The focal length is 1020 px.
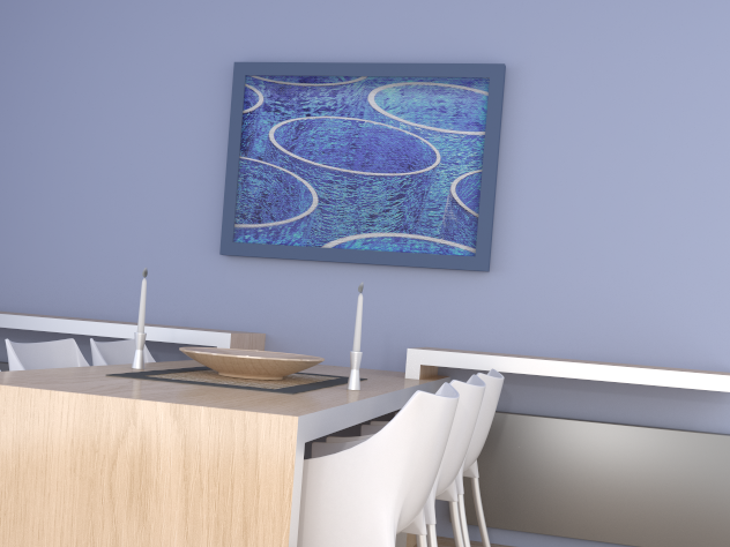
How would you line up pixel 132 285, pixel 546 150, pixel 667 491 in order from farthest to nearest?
pixel 132 285 → pixel 546 150 → pixel 667 491

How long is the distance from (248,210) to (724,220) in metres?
2.07

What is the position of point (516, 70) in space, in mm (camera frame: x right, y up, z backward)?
(663, 885, -4592)

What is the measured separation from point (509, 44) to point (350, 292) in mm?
1301

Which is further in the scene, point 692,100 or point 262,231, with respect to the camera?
point 262,231

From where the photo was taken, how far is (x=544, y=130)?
4.55m

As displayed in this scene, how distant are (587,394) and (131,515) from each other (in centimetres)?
255

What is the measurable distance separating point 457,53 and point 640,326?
1441 millimetres

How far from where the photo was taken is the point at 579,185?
4500 mm

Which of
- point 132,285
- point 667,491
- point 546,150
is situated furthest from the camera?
point 132,285

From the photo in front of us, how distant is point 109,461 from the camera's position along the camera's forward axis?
2.40 metres

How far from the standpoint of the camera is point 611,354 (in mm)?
4425

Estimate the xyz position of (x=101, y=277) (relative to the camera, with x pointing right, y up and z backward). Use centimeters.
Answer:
(-130, -2, -500)

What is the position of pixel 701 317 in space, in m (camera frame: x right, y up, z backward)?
(1.40, -0.19, -4.35)

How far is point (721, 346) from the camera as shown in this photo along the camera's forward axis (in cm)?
433

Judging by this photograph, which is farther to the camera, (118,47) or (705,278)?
(118,47)

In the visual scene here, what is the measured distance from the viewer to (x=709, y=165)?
4.38 m

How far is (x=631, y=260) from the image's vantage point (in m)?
4.43

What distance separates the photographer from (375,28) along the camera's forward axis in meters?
4.75

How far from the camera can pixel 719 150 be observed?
14.4ft

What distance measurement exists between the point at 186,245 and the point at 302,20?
1.19m

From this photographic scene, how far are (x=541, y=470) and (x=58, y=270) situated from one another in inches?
99.6
